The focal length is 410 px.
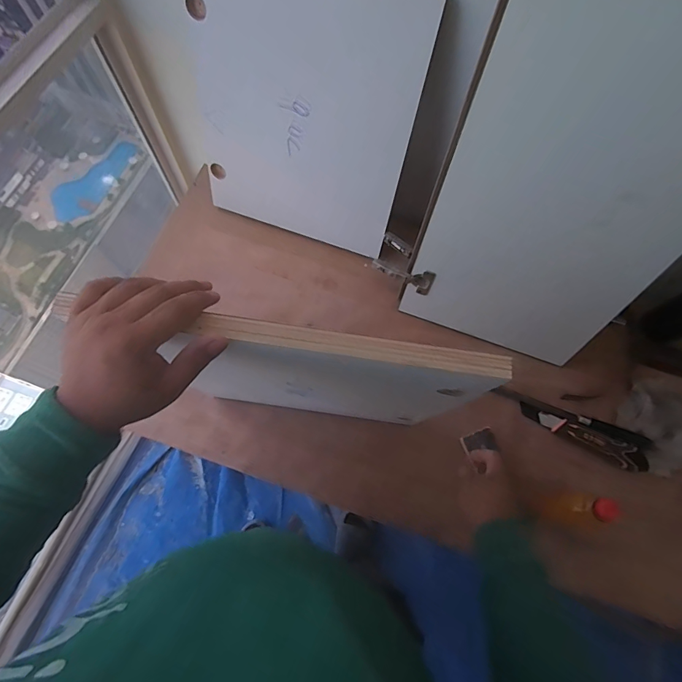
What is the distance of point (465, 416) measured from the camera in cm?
81.3

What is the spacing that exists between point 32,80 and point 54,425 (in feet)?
2.376

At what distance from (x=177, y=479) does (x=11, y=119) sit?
106.1 centimetres

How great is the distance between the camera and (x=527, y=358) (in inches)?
33.45

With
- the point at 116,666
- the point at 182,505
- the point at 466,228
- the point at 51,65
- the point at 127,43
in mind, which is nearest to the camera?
the point at 116,666

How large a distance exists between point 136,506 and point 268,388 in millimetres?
875

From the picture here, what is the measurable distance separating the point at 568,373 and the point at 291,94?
0.781 meters

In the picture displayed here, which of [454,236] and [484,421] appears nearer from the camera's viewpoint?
[454,236]

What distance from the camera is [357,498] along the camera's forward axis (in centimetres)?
76.8

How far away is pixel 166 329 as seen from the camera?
0.325m

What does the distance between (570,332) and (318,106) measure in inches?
25.92

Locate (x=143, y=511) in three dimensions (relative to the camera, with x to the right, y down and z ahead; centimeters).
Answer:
(-63.6, 55.1, 132.5)

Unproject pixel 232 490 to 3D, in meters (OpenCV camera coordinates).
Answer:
(-0.356, 0.493, 1.351)

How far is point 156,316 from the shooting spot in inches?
12.54

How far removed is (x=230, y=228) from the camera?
3.079 feet

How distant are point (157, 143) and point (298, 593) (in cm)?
110.2

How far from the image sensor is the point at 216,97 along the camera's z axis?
2.516 ft

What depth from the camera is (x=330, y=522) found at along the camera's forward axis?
131.5cm

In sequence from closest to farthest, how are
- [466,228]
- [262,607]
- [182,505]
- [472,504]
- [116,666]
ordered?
[116,666] → [262,607] → [472,504] → [466,228] → [182,505]

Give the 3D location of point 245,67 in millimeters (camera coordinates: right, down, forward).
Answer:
(-174, -499, 749)

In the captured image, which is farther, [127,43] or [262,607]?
[127,43]

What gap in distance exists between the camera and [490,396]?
812 millimetres

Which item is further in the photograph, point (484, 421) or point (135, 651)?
point (484, 421)
